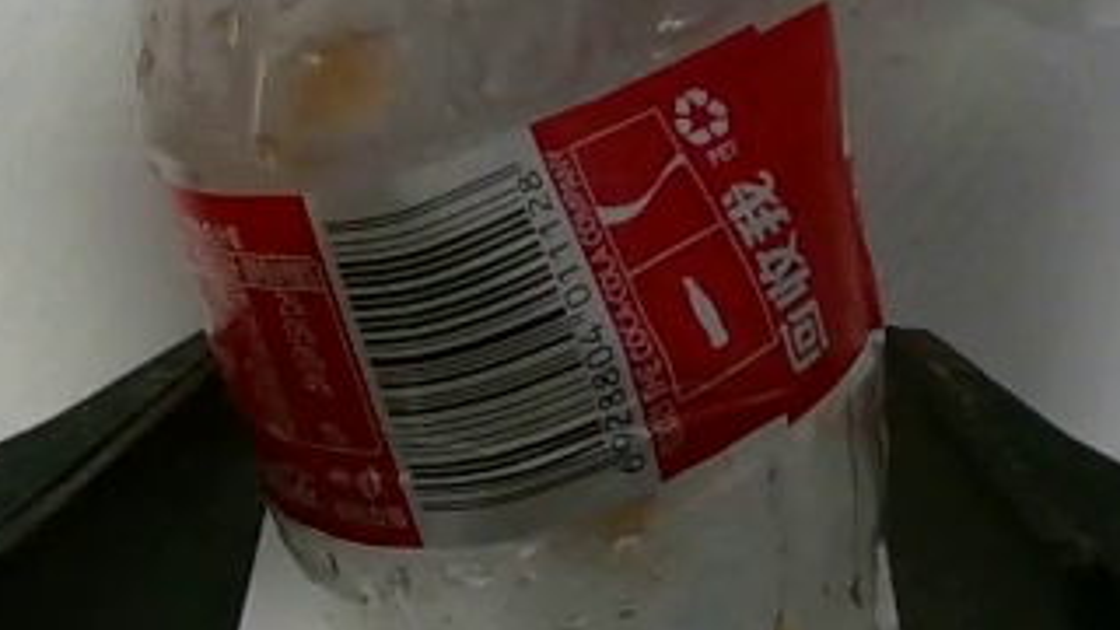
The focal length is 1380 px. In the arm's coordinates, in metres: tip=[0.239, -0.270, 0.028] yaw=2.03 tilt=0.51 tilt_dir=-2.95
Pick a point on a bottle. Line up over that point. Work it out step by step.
Bottle: pixel (488, 68)
Where the gripper would land: (571, 356)
Offset right in the picture ≈ -0.008 m
Offset up in the picture ≈ 0.042 m
Picture right, in the arm's axes = (cos(yaw), sin(yaw)) = (cos(2.03), sin(2.03)) = (-0.443, 0.896)
Picture up, in the arm's axes = (-sin(yaw), cos(yaw)) = (-0.896, -0.443)
Move = offset right · picture right + offset up · picture up = -0.008 · (-0.443, 0.896) + 0.042 · (-0.896, -0.443) = (-0.034, -0.026) m
Goal = tip + move = (0.239, -0.270) + (-0.034, -0.026) = (0.205, -0.296) m
Distance to move = √((-0.034)² + (-0.026)²) = 0.043 m
Lined up to begin with (within 0.02 m)? 0.043 ≥ 0.02, so no
